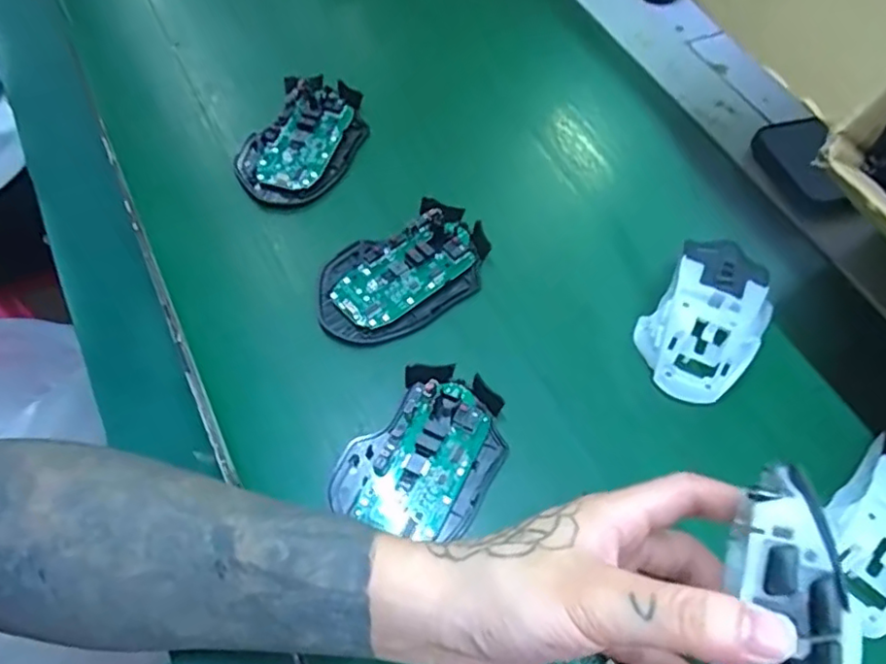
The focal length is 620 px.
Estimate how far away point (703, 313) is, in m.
0.347
